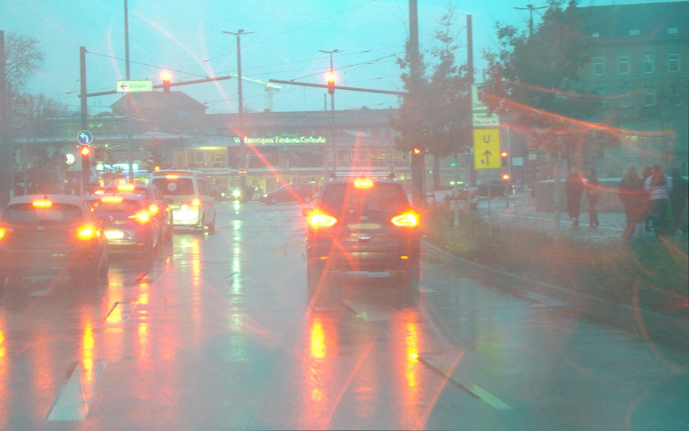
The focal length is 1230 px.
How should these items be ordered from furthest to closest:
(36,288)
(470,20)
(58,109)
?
(58,109) → (470,20) → (36,288)

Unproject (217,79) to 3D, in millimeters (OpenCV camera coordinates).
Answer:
(-5197, -5433, 51269)

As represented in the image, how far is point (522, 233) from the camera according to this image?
2679 cm

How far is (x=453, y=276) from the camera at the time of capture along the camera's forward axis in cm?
2693

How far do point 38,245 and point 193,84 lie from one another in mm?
32849

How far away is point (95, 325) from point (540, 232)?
31.3 ft

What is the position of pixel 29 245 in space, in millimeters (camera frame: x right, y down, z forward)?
(-4768, 519, 18782)

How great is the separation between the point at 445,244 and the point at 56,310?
10576mm

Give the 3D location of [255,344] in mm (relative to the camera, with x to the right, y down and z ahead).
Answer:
(-1331, 2033, 18868)

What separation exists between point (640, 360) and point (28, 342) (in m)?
13.4

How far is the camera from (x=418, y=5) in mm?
26645

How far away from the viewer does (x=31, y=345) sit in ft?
61.5

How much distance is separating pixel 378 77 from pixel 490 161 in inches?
120

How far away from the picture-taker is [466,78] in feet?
104

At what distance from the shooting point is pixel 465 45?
26749 millimetres

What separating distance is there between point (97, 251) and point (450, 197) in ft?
33.2

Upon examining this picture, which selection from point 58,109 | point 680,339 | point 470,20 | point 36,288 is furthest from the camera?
point 58,109

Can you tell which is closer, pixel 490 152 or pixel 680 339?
pixel 680 339

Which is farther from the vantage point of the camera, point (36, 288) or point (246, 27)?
point (246, 27)

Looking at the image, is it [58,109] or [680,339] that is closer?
[680,339]

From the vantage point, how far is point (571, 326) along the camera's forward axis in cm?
2653

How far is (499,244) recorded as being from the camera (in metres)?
24.3

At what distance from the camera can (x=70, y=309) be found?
740 inches
